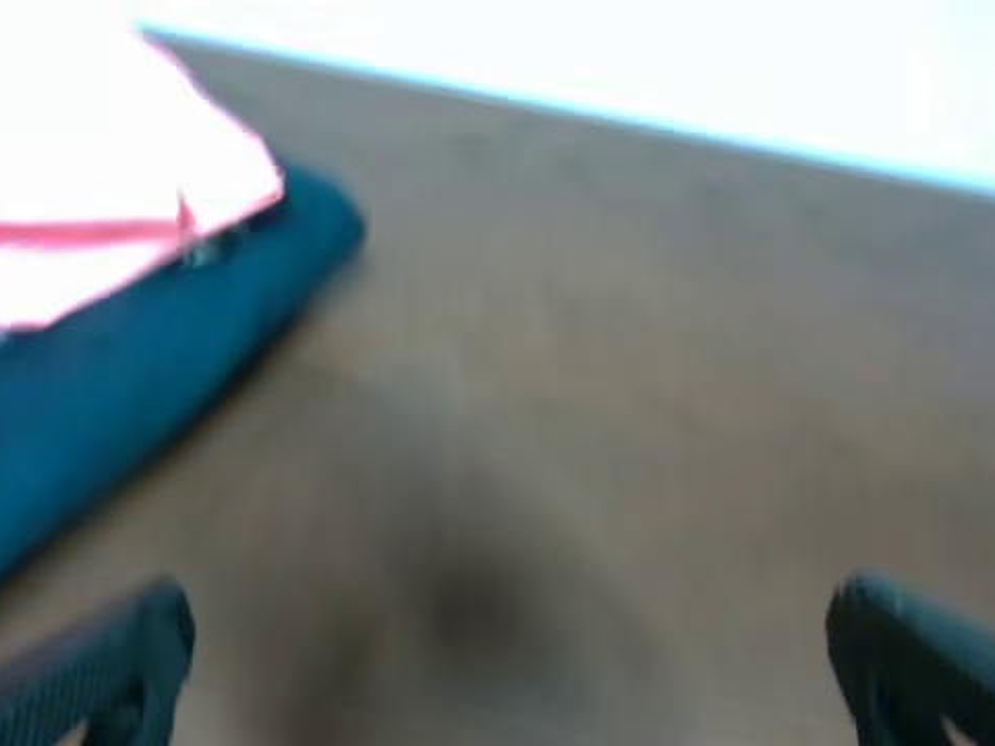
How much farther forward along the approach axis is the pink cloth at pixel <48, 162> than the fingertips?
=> 17 cm.
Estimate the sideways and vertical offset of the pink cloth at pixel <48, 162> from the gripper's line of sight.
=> Left by 16 cm, then up by 4 cm.
